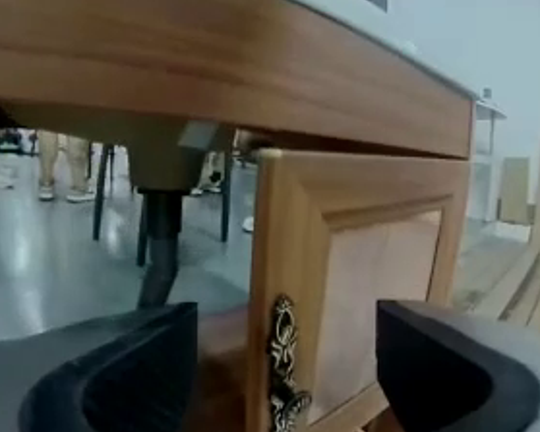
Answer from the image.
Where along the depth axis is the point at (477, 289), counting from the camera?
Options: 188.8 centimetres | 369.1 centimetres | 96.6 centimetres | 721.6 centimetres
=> 96.6 centimetres
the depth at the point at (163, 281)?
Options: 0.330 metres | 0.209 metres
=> 0.330 metres
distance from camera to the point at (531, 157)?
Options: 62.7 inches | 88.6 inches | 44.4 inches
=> 62.7 inches
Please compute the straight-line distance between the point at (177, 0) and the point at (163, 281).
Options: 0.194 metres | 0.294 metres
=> 0.294 metres
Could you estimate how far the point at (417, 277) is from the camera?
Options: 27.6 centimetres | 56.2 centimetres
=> 27.6 centimetres
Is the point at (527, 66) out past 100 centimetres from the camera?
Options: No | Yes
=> Yes
